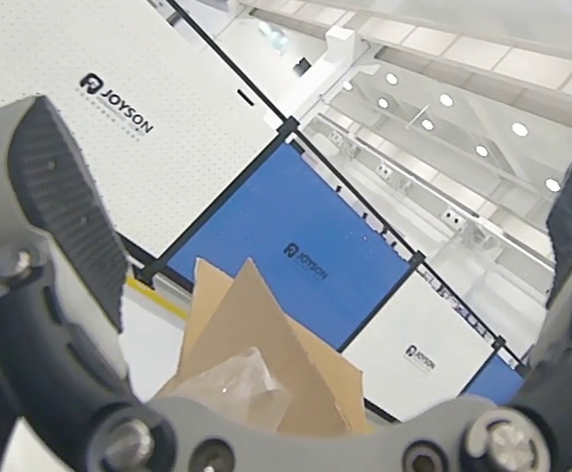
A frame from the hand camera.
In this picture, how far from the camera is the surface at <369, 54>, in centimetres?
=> 1127.2 cm.
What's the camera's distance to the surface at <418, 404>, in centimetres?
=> 427.3 cm.
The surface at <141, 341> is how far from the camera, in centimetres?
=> 235.9 cm.
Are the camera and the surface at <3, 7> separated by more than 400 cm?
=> No.
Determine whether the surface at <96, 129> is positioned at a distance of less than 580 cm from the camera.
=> Yes.
